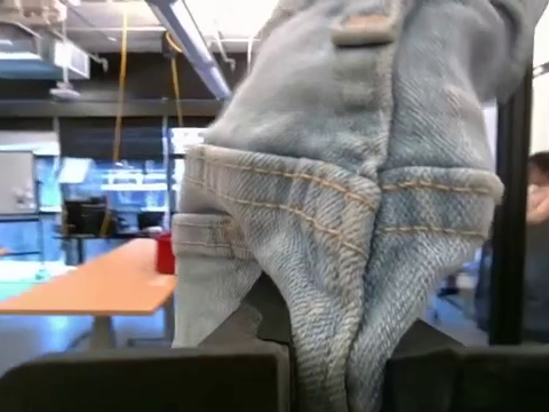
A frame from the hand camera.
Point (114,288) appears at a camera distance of 1.885 meters.
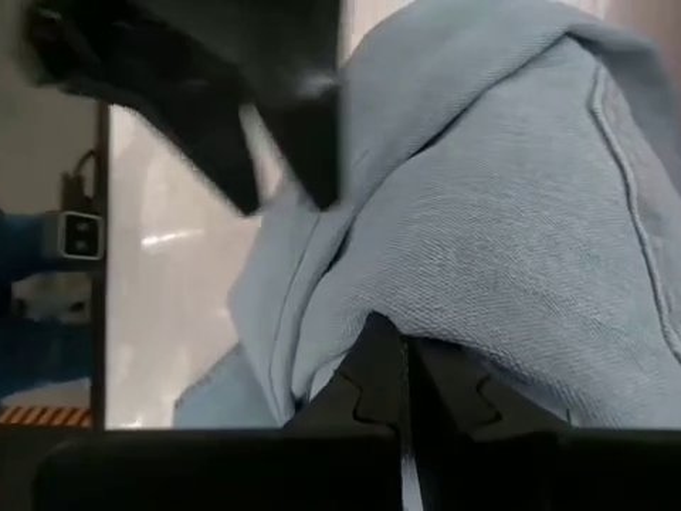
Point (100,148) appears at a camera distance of 0.496 meters.
